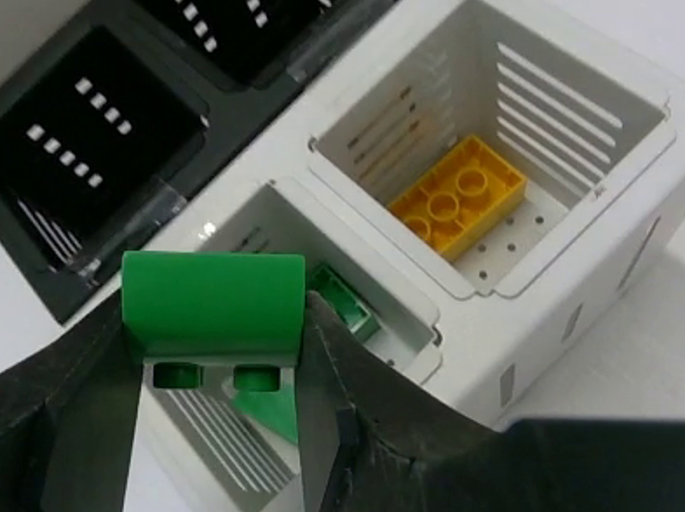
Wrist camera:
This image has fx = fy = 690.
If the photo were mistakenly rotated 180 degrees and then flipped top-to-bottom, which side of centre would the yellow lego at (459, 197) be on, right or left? left
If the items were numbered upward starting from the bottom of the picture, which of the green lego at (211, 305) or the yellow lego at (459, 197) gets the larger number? the yellow lego
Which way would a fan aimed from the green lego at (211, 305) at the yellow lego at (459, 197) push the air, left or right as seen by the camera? right
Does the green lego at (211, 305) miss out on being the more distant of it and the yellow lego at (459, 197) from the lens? yes
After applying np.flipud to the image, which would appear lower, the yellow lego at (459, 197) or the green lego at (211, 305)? the yellow lego
